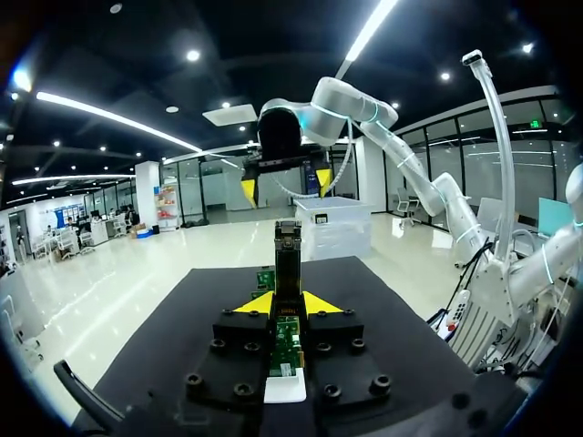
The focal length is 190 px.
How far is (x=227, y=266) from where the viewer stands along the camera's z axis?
2563 mm

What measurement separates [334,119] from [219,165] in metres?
5.69

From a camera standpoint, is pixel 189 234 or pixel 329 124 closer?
pixel 329 124

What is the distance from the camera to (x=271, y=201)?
5473mm

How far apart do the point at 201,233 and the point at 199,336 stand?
4.78 metres

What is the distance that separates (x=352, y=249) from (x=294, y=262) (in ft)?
8.07

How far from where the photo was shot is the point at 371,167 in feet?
16.63

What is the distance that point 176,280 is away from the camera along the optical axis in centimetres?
209.2

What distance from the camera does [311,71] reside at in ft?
7.13

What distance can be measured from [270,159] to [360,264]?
0.54 metres

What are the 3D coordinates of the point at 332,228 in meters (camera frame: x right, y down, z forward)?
(0.478, 0.079, 2.350)

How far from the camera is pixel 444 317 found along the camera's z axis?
61.8 centimetres

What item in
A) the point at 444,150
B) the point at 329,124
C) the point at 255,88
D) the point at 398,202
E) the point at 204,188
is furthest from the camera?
the point at 204,188

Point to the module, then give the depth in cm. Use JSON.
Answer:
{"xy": [289, 256], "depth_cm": 12.2}

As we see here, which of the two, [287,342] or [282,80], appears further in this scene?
[282,80]

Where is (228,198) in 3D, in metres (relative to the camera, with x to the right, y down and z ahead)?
(-1.950, -0.680, 5.482)

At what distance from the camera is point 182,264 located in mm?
2647

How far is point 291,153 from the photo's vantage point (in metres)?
0.31
